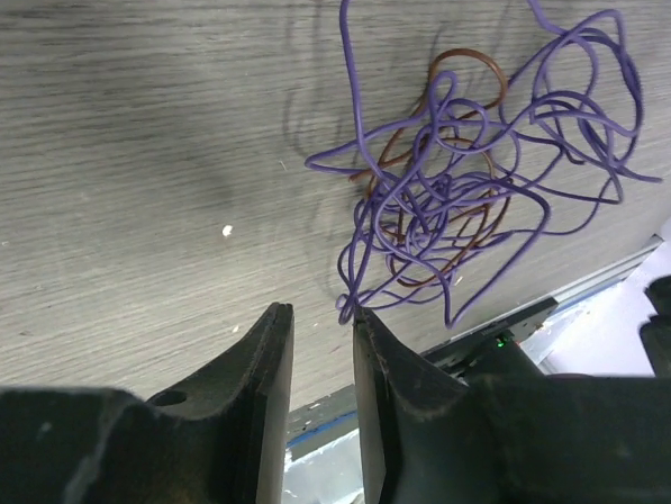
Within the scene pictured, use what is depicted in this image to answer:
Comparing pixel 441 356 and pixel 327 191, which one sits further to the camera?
pixel 441 356

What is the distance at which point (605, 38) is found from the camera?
0.163 meters

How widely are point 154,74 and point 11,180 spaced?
0.041 m

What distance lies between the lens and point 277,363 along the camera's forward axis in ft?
0.317

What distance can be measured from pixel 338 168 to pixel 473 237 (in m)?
0.092

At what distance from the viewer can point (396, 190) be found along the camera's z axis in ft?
0.499

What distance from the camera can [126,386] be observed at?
182 mm

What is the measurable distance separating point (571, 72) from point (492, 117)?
0.140ft

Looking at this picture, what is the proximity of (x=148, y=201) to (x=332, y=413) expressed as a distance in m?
0.276

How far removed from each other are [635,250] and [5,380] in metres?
0.596

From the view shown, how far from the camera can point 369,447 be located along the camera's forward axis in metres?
0.089

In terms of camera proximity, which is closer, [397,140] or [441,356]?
[397,140]

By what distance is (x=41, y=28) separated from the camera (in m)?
0.084

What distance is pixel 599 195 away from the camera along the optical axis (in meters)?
0.312

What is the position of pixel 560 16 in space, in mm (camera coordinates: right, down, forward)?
(80, -84, 158)

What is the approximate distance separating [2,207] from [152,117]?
0.041m

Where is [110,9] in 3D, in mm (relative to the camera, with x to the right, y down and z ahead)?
(-45, -48, 88)

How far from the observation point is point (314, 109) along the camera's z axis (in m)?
0.132

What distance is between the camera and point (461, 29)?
0.139 meters

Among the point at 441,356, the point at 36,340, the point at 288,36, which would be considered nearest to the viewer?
the point at 288,36

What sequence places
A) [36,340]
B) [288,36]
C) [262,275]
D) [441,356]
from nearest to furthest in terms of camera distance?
[288,36], [36,340], [262,275], [441,356]

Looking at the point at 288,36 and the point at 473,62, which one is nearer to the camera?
the point at 288,36

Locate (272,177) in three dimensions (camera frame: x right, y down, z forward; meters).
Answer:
(-0.020, -0.024, 0.142)
